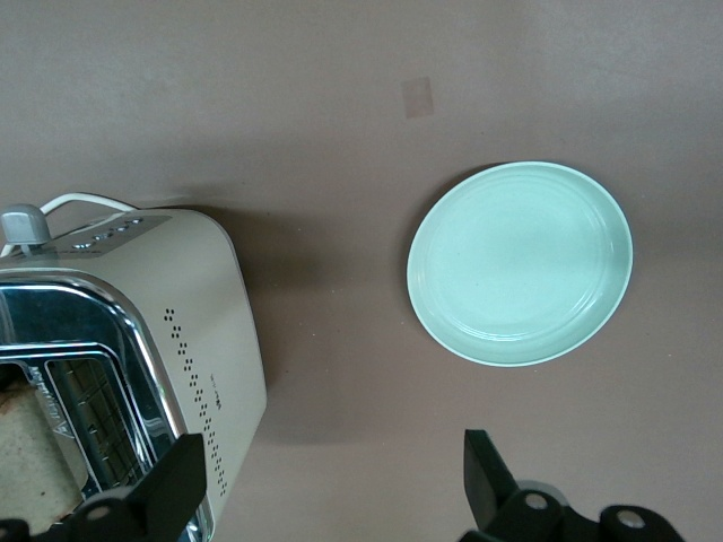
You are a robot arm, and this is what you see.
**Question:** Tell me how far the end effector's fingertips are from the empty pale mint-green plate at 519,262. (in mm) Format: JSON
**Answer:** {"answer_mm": 298}

